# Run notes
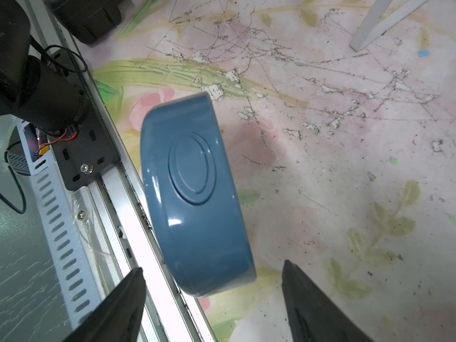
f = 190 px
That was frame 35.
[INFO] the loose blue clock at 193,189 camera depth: 80 mm.
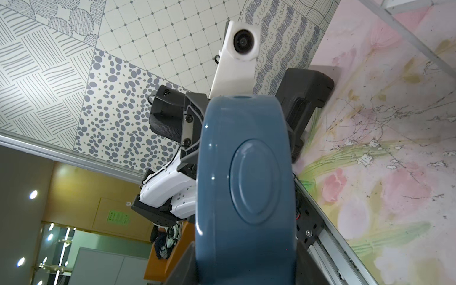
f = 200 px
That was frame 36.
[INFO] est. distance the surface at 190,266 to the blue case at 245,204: 32 mm.
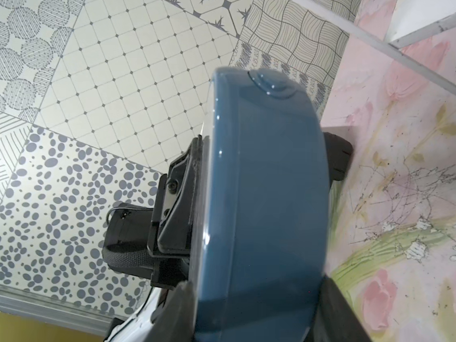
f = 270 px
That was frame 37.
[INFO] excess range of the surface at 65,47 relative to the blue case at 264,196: 507 mm.
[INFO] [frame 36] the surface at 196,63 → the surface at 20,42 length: 452 mm.
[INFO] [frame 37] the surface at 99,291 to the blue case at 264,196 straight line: 706 mm.
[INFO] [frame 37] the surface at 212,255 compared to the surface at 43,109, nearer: The surface at 212,255.
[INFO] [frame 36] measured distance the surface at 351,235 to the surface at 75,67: 775 mm.
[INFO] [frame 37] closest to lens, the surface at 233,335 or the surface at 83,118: The surface at 233,335.
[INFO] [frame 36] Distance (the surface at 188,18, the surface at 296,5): 334 mm.
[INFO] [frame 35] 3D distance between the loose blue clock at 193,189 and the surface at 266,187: 133 mm.
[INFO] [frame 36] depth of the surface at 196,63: 624 mm.
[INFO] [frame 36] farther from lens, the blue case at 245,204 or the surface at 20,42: The surface at 20,42.
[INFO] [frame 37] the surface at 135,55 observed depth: 609 mm.
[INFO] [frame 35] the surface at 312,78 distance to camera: 221 mm.
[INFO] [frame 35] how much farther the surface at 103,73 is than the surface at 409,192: 63 mm.
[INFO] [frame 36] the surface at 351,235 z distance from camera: 321 mm.
